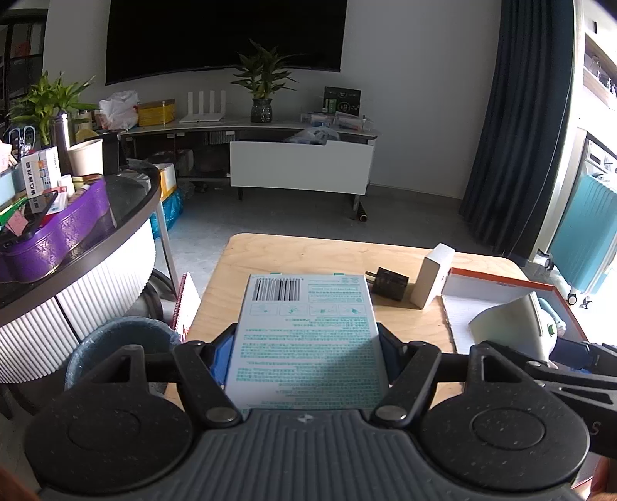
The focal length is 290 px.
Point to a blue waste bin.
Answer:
(117, 343)

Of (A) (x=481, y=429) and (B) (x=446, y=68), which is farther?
(B) (x=446, y=68)

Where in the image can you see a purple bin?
[58, 235]

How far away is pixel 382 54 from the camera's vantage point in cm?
116.5

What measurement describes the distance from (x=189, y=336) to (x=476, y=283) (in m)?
0.389

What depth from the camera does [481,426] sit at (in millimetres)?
49

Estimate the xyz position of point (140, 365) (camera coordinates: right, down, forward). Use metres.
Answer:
(-0.051, 0.032, 0.075)

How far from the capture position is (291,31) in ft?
3.520

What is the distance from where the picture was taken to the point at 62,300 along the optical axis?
335 mm

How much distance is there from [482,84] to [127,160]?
1.734 metres

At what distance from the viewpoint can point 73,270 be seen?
0.976 feet

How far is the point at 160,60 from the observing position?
1.111 metres

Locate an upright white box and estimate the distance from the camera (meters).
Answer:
(432, 275), 0.335 meters

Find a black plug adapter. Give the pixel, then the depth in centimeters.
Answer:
(387,283), 36.5 centimeters

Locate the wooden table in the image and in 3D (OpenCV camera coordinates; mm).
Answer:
(293, 254), at (-21, -15, 448)

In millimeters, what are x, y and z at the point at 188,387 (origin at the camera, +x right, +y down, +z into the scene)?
(-32, 34, 69)

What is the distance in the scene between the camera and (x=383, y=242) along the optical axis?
1256 mm

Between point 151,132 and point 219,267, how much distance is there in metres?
1.113

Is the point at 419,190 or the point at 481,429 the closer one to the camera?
the point at 481,429

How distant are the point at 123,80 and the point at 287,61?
3.132ft

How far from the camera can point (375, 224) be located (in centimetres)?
137.5

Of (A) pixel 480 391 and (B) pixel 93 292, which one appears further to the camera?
(B) pixel 93 292

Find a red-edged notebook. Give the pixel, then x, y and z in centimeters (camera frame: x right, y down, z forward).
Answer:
(187,304), at (-28.3, 9.7, 63.9)
